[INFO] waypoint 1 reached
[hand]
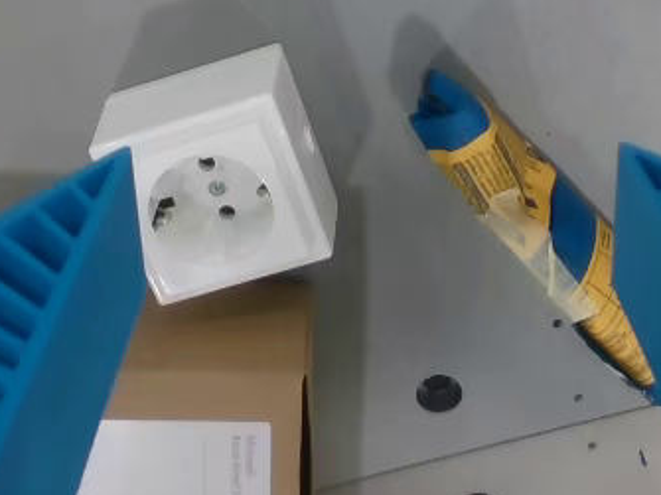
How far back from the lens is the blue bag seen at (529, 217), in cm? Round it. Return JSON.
{"result_cm": 40}
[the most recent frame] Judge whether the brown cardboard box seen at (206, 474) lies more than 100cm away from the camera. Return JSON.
{"result": false}
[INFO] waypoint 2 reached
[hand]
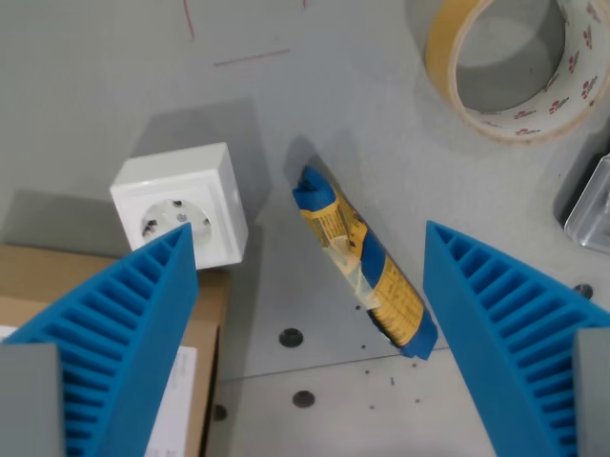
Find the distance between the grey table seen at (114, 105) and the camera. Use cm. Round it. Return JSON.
{"result_cm": 34}
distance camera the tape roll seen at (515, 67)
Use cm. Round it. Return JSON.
{"result_cm": 34}
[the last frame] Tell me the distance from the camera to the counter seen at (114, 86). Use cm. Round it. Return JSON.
{"result_cm": 33}
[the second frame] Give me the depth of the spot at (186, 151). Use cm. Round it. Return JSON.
{"result_cm": 35}
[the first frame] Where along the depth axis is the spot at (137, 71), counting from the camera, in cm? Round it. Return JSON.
{"result_cm": 40}
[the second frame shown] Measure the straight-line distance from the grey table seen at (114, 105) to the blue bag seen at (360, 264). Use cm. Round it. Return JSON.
{"result_cm": 17}
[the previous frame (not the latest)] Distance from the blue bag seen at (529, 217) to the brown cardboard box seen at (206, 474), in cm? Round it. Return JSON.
{"result_cm": 14}
